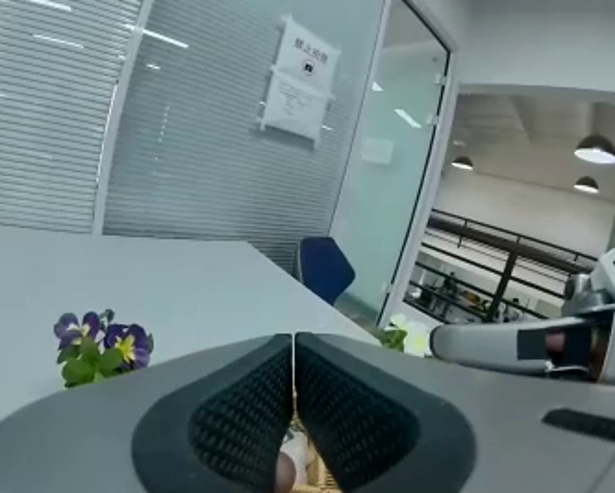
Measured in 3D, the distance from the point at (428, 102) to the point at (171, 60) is 189 cm.
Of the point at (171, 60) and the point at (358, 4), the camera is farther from the point at (358, 4).
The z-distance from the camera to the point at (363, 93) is 133 cm.
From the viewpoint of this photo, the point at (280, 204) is 124 cm away.
